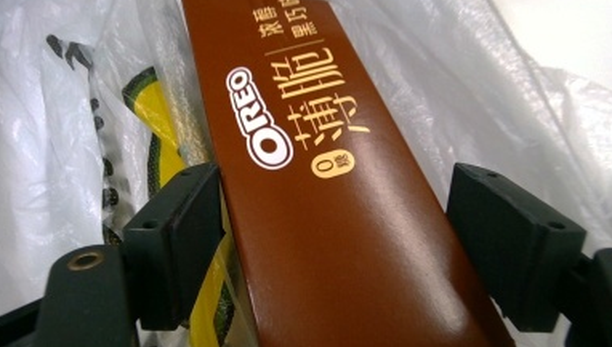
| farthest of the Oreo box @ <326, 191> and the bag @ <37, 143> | The bag |
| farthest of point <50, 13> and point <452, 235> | Point <50, 13> |
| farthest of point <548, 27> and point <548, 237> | Point <548, 27> |
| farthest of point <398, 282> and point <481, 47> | Point <481, 47> |
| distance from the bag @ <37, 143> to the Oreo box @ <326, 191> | 14.5 cm |
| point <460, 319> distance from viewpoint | 7.7 cm |
